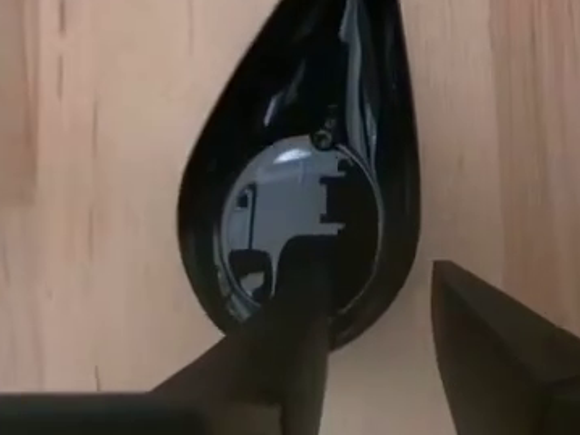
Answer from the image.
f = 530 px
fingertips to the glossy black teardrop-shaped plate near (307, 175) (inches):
0.6 to the left; 1.0 up; 0.1 back
